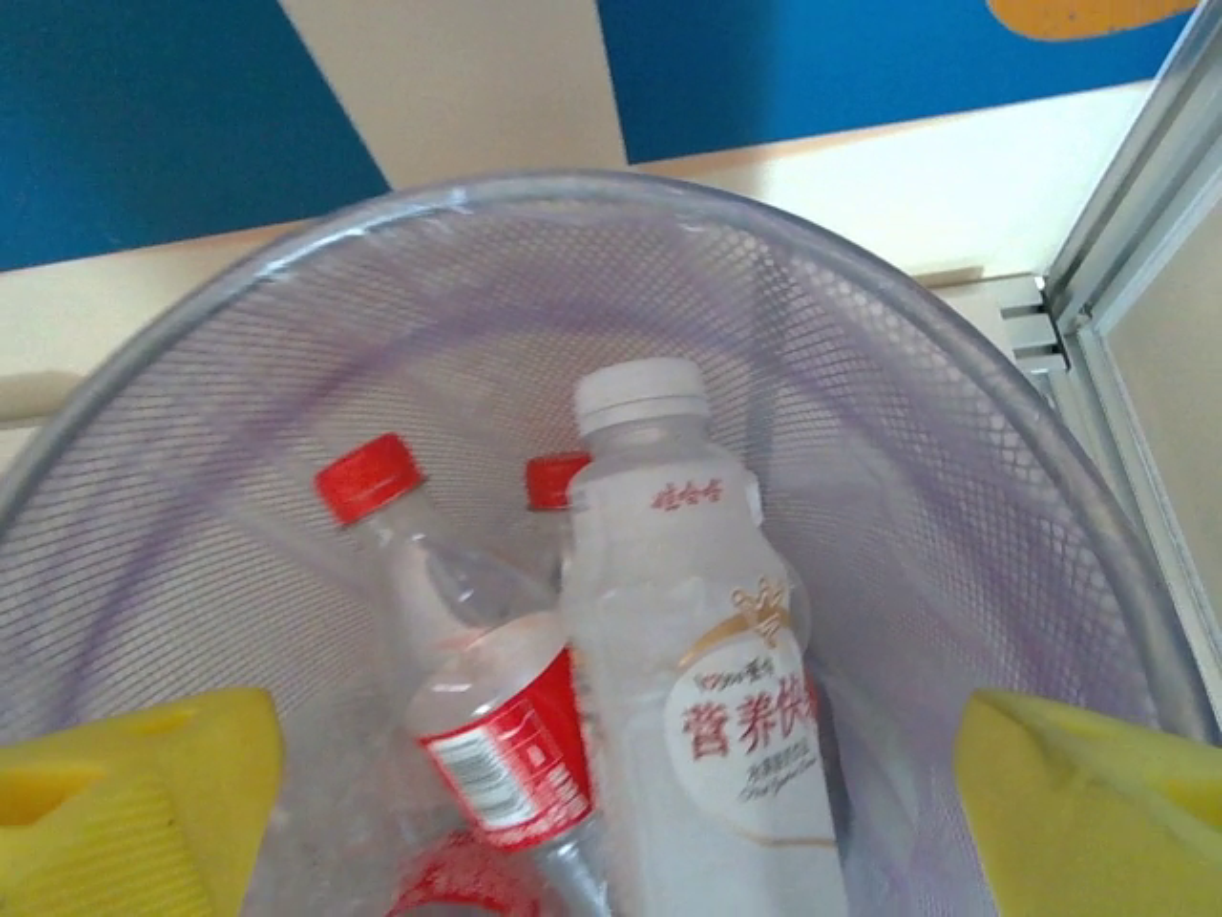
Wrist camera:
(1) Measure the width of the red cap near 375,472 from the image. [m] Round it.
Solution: 0.02 m.
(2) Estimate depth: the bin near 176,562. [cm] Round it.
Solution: 21 cm.
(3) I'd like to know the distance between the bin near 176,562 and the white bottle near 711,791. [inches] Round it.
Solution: 6 in.
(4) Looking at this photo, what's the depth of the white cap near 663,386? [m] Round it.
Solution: 0.22 m.
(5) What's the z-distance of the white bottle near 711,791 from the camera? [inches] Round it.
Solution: 7 in.
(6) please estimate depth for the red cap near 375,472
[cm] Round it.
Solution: 22 cm.
